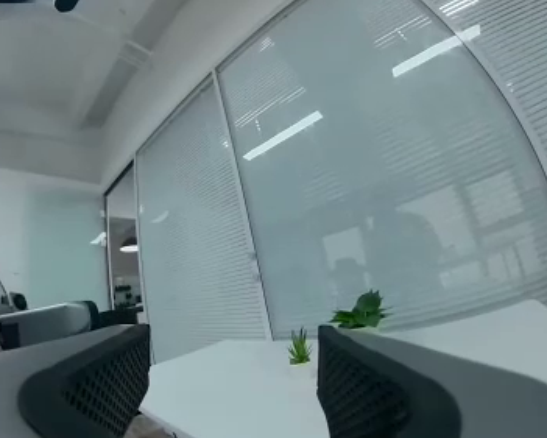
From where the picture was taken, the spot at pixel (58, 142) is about 1.887 meters away.
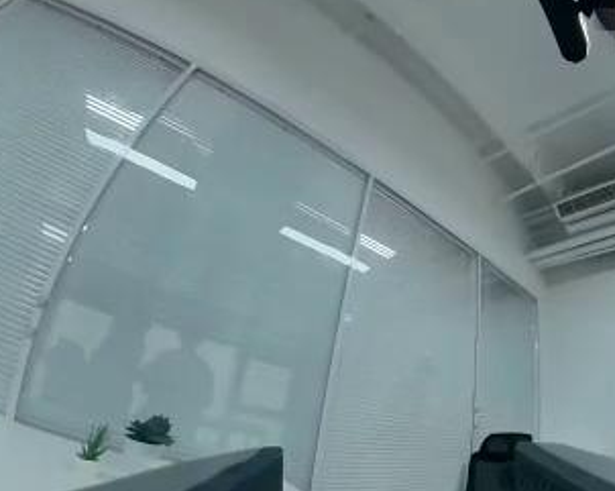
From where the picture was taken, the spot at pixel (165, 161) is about 1.235 meters away.
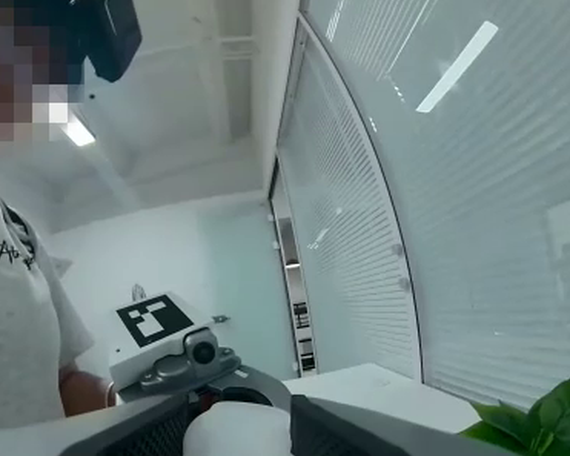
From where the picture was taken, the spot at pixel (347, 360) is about 0.966 meters away.
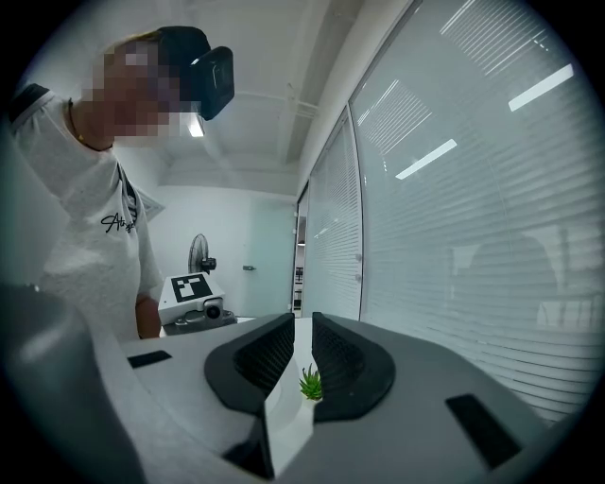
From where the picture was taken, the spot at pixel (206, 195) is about 2.276 meters away.
